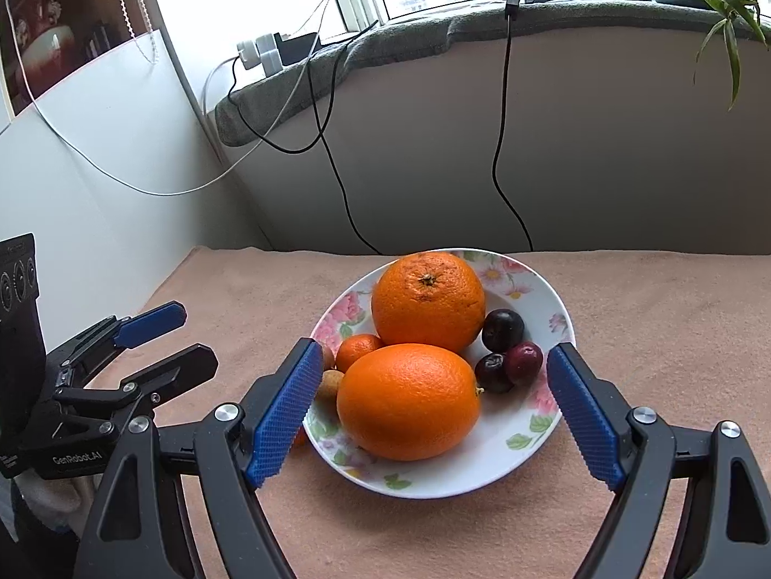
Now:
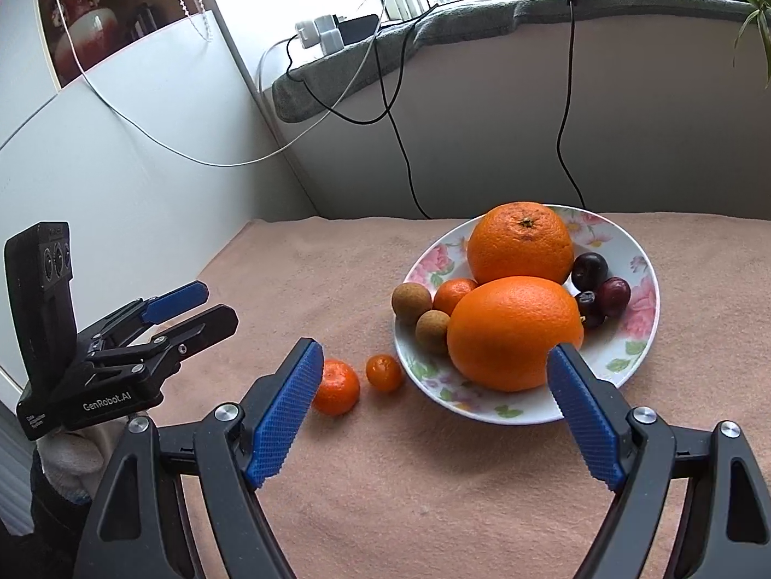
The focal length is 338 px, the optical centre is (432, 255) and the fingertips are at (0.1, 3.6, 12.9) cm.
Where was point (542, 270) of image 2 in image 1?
[443, 333]
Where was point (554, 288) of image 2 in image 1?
[447, 359]
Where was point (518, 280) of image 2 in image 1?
[409, 348]
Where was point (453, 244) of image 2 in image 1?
[364, 292]
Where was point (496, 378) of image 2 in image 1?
[384, 448]
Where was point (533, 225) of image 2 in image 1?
[435, 282]
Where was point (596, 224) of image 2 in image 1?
[517, 272]
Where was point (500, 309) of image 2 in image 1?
[380, 385]
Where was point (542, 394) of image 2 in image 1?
[433, 466]
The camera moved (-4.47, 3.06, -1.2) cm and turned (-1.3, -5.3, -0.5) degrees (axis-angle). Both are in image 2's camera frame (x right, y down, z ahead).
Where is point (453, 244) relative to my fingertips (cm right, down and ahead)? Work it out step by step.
Same point in image 1: (364, 292)
Lens distortion: small
With the camera's turn undone = (364, 292) rotated by (1.3, 5.3, 0.5) degrees = (396, 283)
Disparity in x = 396 − 453 = -57 px
Pixels from centre = 396 − 432 = -36 px
Depth = (focal length × move right − pixels from centre × move ahead) / disparity = (338 × (-4.47) − (-36) × (-1.2)) / (-57) = (-1510.86 − 43.2) / (-57) = -1554.06 / (-57) = 27.3 cm
Right of the camera = (x − centre x) × depth / focal length = (453 − 432) × 27.3 / 338 = 1.7 cm
Down from the camera = (y − centre y) × depth / focal length = (244 − 255) × 27.3 / 338 = -0.9 cm
Offset = (right, down, depth) − fingertips = (1.7, -0.9, 27.3) − (0.1, 3.6, 12.9) = (1.6, -4.5, 14.4) cm
If I closed now, would that point be between the fingertips? no
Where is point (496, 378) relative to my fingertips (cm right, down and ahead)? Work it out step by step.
Same point in image 1: (384, 448)
Lens distortion: too large to triangulate
Depth ≈ 16.3 cm
Right of the camera ≈ 3.3 cm
Down from the camera ≈ 6.3 cm
Offset = (right, down, depth) − fingertips = (3.3, 6.3, 16.3) − (0.1, 3.6, 12.9) = (3.2, 2.7, 3.4) cm
If I closed now, would that point be between the fingertips? no
